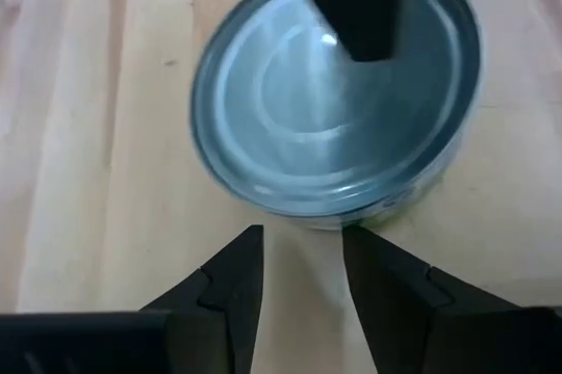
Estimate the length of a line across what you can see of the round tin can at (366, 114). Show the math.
Actual size ~ 8.4 cm
Endpoints: (190, 114), (468, 114)
Size in the image = 468 - 190 = 278 px
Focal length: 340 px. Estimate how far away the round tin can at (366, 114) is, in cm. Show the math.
Distance = focal length * actual size / size in the image = 340 * 8.4 / 278 = 10.3 cm
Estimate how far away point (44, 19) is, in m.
0.23
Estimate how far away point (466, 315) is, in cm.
5.0
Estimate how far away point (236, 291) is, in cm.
6.5
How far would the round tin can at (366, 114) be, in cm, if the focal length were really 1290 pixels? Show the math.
Distance = focal length * actual size / size in the image = 1290 * 8.4 / 278 = 39.0 cm
